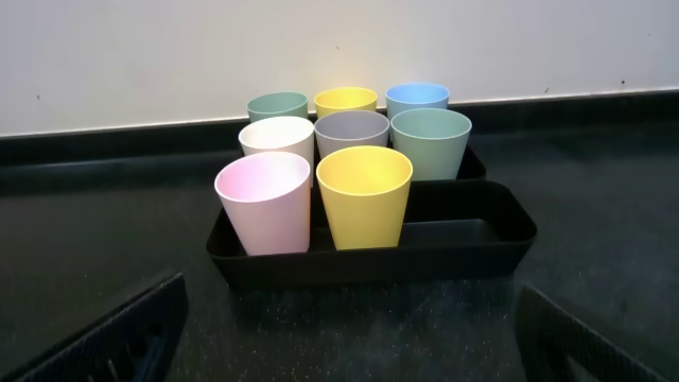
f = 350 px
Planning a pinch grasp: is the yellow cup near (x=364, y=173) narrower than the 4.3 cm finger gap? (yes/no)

No.

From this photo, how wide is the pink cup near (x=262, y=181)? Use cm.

6.5

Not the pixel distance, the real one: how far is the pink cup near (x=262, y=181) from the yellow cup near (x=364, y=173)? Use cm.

9.0

